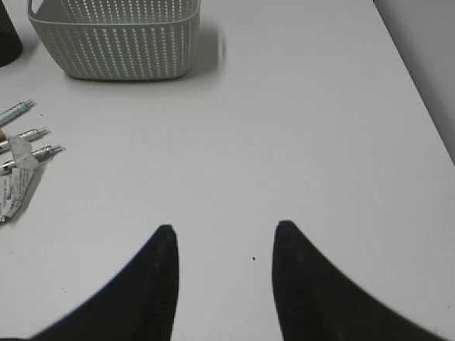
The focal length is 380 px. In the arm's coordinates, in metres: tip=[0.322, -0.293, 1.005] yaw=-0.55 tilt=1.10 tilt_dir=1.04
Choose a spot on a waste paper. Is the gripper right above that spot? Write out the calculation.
Waste paper: at (10, 187)
Going straight down, the gripper lands: below the image
Error right in the image ≈ -0.230 m
Error up in the image ≈ 0.187 m
Image right, in the arm's axes = (cos(yaw), sin(yaw)) = (cos(-0.55), sin(-0.55)) = (0.853, -0.523)
Image up, in the arm's axes = (-sin(yaw), cos(yaw)) = (0.523, 0.853)
Move = error right × image right + error up × image up = -0.230 × (0.853, -0.523) + 0.187 × (0.523, 0.853) = (-0.098, 0.280) m
Goal = tip + move = (0.322, -0.293) + (-0.098, 0.280) = (0.224, -0.013) m
Length of the move = √((-0.098)² + 0.280²) = 0.297 m
Lined up (within 0.02 m)? 0.297 ≥ 0.02, so no
